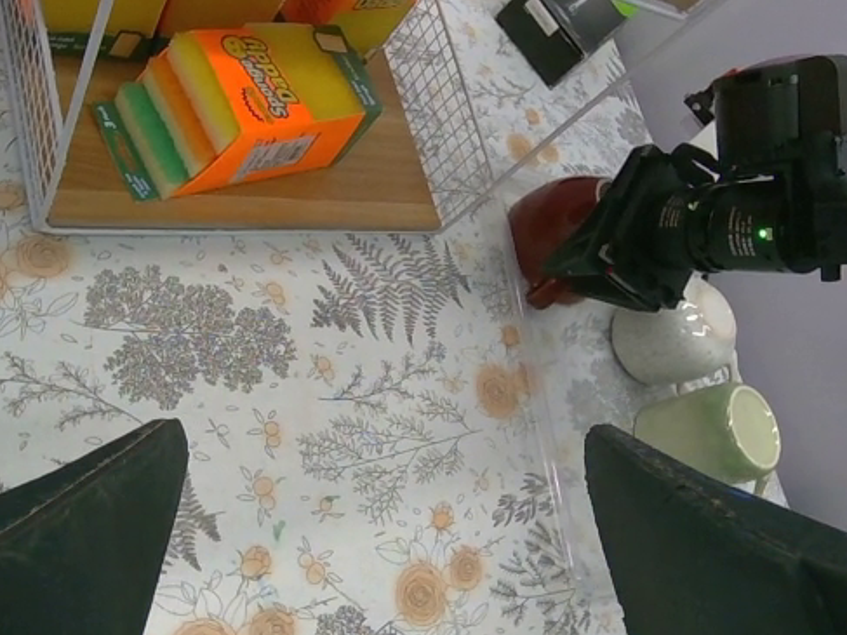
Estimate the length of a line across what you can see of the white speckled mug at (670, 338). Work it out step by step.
Actual span ≈ 10.2 cm
Edges: (620, 360), (730, 313)
Apparent span = √((730 − 620)² + (360 − 313)²) = 120 px
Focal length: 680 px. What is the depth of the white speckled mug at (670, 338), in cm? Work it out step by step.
Distance from the camera = focal length × actual span ÷ apparent span = 680 × 10.2 ÷ 120 = 57.8 cm
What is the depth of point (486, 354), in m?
0.55
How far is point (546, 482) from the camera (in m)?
0.54
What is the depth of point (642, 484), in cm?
11.6
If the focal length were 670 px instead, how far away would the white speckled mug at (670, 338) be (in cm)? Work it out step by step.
Distance from the camera = focal length × actual span ÷ apparent span = 670 × 10.2 ÷ 120 = 56.9 cm
